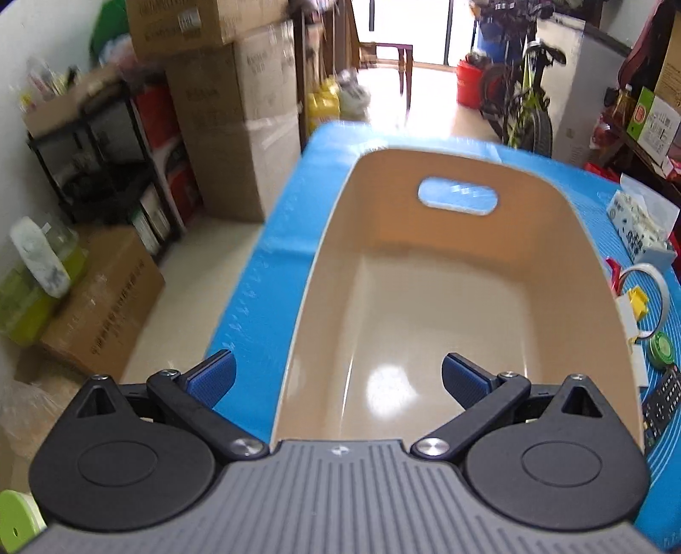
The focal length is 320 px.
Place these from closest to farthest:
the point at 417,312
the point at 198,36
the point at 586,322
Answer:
the point at 586,322, the point at 417,312, the point at 198,36

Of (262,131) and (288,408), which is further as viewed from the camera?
(262,131)

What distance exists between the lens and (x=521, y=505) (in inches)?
1.48

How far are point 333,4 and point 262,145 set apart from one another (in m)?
1.159

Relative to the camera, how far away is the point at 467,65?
157.7 cm

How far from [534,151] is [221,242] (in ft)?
3.093

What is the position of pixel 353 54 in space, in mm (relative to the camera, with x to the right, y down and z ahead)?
(75, -1305, 1526)

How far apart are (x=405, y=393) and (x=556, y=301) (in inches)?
6.06

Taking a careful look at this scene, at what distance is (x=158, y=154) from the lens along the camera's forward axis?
79.5 cm

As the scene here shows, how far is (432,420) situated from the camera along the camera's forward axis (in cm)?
22.3

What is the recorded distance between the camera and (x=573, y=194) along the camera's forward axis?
43.3 centimetres

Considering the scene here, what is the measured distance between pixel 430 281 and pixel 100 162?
80.7 centimetres

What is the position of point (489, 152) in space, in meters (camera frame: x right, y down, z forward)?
(0.268, -0.227, 0.498)

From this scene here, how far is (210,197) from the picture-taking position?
39.56 inches

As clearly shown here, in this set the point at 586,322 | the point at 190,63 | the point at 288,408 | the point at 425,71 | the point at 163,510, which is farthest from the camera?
the point at 425,71

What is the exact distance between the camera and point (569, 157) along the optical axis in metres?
1.168

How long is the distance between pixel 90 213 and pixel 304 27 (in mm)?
967

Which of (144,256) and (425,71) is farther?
(425,71)

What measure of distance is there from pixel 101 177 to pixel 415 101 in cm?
185.6

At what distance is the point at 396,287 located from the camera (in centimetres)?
31.0

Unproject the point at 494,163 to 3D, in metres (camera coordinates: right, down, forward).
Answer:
(0.141, -0.106, 0.255)

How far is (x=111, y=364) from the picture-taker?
63.9 centimetres

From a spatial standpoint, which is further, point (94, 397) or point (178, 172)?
point (178, 172)
